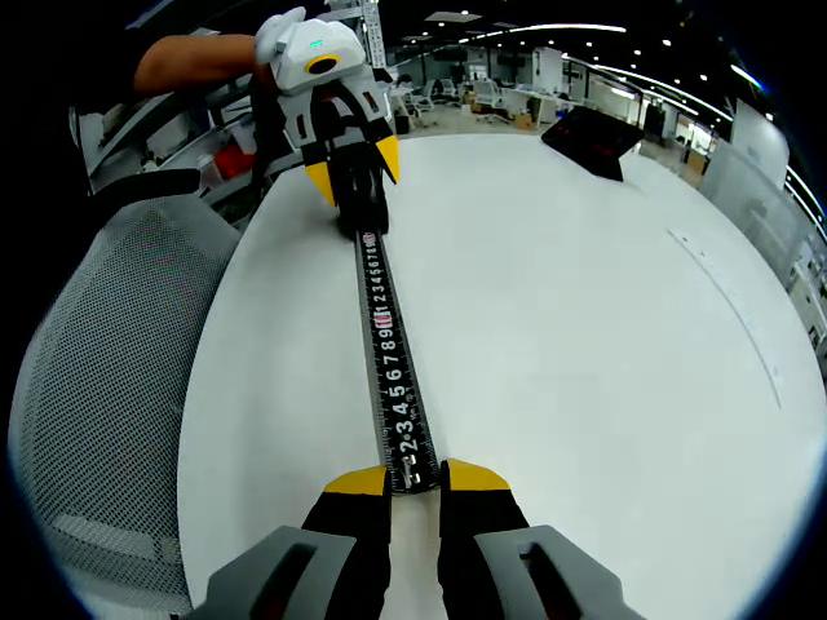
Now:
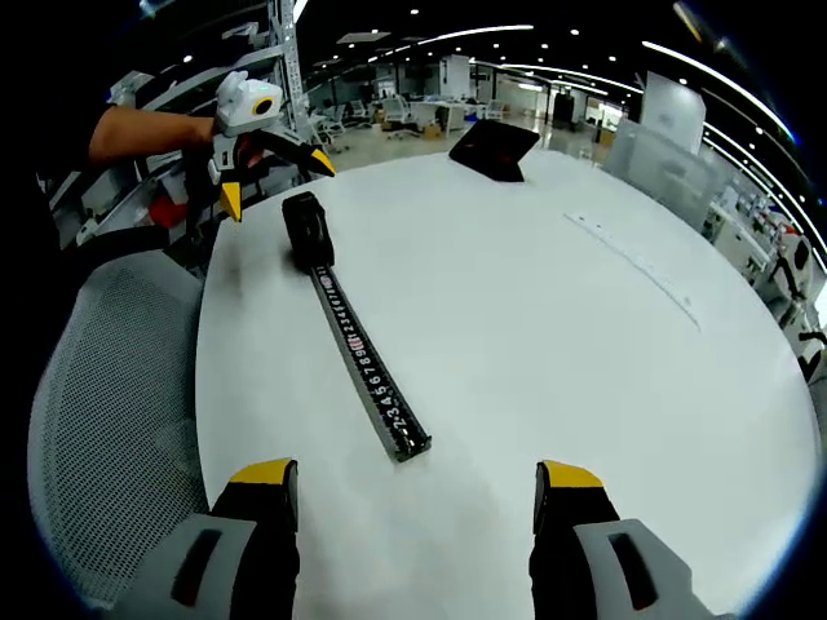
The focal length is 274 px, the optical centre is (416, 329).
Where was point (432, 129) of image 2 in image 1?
[522, 119]
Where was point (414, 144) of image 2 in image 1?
[503, 129]
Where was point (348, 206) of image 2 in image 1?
[420, 170]
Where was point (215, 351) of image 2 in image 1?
[227, 314]
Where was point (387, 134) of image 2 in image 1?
[476, 117]
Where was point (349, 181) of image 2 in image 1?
[427, 147]
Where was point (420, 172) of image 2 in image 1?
[508, 149]
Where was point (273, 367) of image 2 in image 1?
[280, 349]
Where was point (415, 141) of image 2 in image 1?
[505, 127]
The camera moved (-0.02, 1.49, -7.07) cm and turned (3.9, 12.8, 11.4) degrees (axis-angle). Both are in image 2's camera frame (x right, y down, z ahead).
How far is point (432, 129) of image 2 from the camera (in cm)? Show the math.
Match in image 1: (522, 119)
Lens distortion: too large to triangulate
Estimated depth: about 362.8 cm
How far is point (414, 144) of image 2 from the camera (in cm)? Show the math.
Match in image 1: (503, 129)
Lens distortion: too large to triangulate
Estimated depth: about 333.8 cm
